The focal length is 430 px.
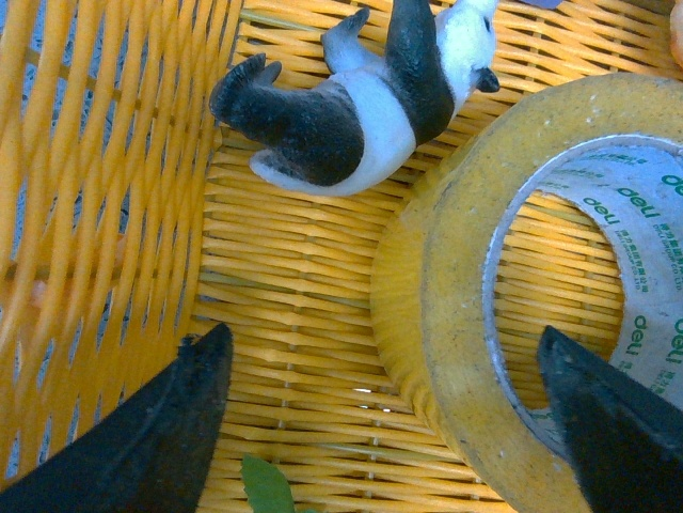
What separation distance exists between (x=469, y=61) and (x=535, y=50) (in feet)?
0.17

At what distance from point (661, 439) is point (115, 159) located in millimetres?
120

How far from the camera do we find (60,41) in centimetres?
8.5

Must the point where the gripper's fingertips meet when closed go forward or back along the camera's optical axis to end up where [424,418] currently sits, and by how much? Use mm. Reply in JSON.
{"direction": "forward", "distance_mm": 19}

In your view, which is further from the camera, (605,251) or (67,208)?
(605,251)

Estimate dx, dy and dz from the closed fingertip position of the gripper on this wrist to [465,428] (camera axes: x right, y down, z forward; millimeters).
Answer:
(16, 16, -13)

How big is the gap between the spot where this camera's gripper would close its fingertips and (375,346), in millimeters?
38

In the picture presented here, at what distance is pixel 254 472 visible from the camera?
0.12m

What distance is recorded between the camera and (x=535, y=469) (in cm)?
9.0

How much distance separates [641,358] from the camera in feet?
0.44

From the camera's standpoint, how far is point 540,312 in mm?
147

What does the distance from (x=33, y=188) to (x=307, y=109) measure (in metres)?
0.06

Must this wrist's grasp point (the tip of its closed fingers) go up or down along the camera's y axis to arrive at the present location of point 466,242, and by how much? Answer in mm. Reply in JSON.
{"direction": "up", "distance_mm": 23}

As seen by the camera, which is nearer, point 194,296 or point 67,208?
point 67,208

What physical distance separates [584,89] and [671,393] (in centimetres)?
8.9

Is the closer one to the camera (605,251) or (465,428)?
(465,428)

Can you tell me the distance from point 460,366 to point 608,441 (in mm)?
29

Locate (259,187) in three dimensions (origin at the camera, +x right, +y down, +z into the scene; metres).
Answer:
(-0.026, -0.024, 0.135)

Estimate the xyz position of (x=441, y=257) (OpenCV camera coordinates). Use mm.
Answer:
(21, -1, 90)

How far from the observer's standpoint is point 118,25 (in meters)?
0.10

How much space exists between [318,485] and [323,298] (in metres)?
0.06

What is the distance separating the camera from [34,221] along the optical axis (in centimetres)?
8.3

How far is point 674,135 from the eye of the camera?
4.00 inches

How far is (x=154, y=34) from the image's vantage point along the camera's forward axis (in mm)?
107

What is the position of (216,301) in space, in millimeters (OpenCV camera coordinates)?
(-39, 12, 133)
